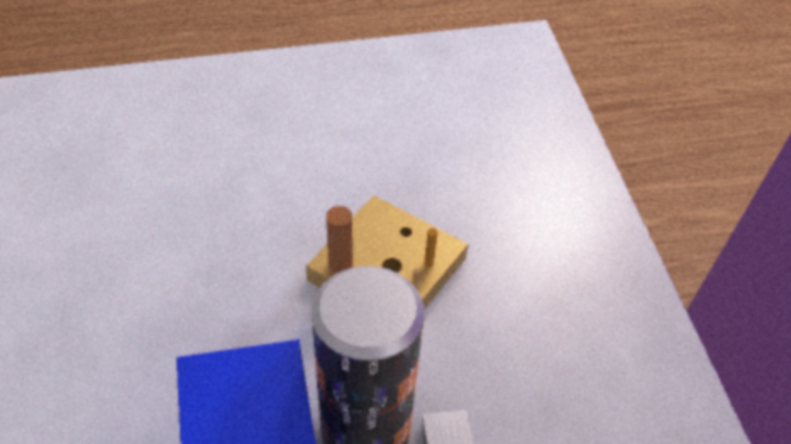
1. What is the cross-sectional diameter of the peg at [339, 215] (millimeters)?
17
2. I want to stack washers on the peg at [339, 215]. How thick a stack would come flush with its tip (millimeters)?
51
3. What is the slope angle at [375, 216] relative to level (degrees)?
0
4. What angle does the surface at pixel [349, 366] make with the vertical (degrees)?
0
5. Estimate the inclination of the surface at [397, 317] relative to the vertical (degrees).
90
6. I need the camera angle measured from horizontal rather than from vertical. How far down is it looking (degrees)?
49
